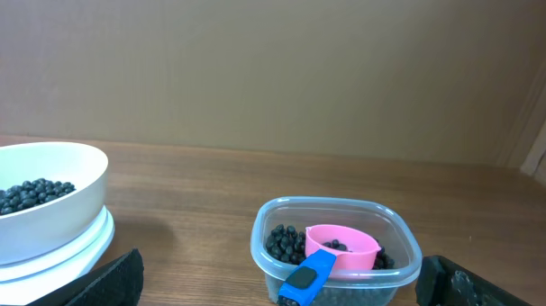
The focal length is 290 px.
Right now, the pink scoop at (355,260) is 18.8 centimeters from the gripper tips.
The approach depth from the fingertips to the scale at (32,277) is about 12.8 centimeters.
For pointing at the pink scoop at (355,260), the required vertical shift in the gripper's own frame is down.
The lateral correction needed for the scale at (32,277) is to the left.
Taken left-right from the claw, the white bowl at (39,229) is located 21.8 centimeters to the left.
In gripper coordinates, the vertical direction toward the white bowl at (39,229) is down.
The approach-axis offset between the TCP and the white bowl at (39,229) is 13.4 centimeters.
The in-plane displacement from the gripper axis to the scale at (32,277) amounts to 23.8 centimeters to the left and 14.1 centimeters down.
